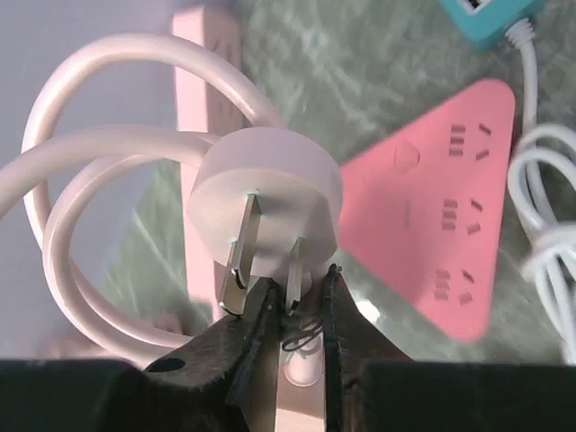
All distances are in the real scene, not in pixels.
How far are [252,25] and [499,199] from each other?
20.6 cm

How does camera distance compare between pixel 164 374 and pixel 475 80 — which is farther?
pixel 475 80

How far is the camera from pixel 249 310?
4.26 inches

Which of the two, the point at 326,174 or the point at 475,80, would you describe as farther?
the point at 475,80

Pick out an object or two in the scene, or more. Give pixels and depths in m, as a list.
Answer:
- plug (266, 189): 0.119 m
- flat pink triangular socket (448, 218): 0.254 m

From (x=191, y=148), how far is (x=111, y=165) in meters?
0.029

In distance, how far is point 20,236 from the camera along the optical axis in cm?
34.3

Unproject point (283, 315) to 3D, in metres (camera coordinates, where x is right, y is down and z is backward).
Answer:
(-0.001, 0.028, -0.129)

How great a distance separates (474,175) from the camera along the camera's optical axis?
9.71 inches

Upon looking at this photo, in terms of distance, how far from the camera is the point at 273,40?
319 millimetres

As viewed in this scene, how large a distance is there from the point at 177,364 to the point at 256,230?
49 millimetres

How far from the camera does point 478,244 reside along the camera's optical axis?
25.2 centimetres

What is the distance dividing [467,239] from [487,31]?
0.114 meters

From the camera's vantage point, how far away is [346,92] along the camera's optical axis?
0.303m

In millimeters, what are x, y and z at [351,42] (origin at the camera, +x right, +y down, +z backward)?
(42, -114, -297)

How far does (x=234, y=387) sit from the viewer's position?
0.231 ft

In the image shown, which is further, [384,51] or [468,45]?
[384,51]

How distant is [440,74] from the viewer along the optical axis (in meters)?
0.275
